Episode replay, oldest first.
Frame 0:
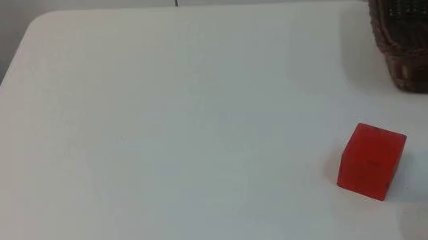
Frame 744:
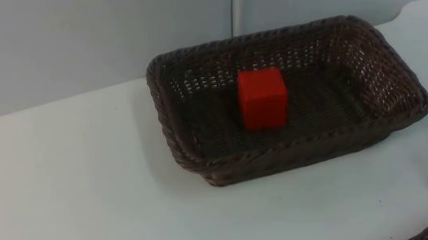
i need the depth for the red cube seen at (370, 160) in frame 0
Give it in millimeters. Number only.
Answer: 470
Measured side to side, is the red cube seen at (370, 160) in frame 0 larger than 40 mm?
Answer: yes
